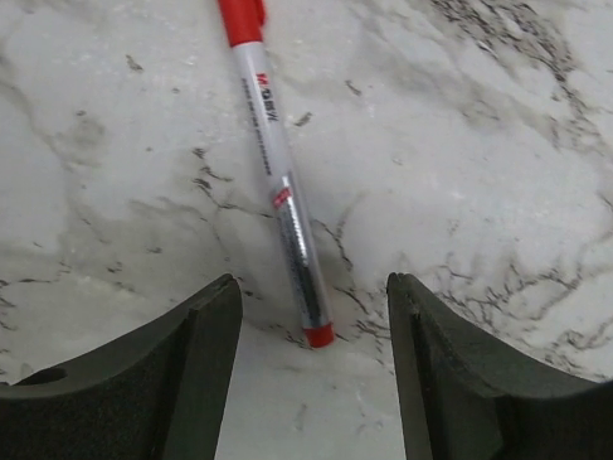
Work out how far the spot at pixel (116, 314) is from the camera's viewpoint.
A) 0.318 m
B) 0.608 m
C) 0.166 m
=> C)
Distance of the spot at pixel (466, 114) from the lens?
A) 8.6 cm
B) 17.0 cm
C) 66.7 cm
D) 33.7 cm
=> B)
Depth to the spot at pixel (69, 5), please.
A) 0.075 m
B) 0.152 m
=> B)
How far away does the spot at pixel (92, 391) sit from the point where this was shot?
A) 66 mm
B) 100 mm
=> A)
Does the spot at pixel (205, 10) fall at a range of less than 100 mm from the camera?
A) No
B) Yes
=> A)
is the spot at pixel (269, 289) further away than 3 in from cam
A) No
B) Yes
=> B)
